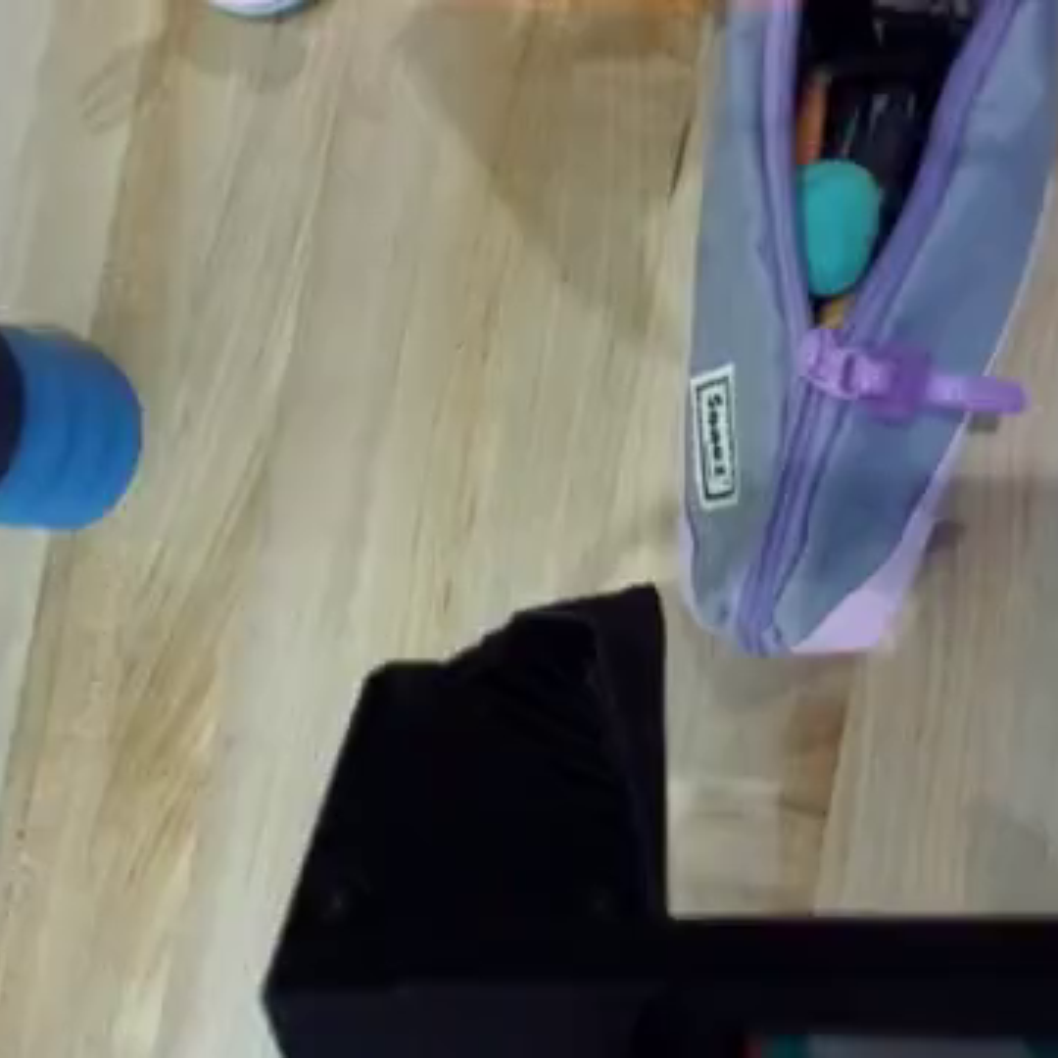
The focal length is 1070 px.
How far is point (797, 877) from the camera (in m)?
0.35
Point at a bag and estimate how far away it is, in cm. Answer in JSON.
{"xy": [833, 407], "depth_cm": 25.9}
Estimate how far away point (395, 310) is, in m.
0.40
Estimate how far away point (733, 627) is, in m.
0.31
